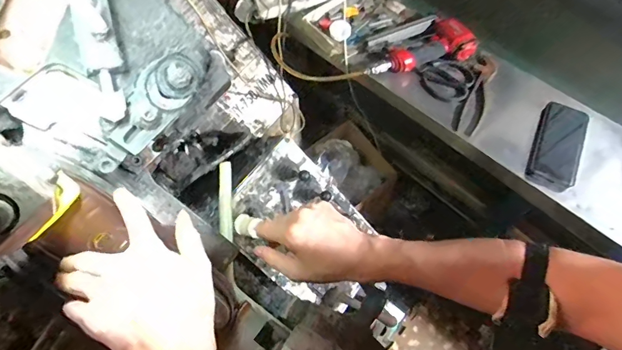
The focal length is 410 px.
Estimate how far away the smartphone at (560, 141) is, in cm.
80.6
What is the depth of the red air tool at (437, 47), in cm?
91.5
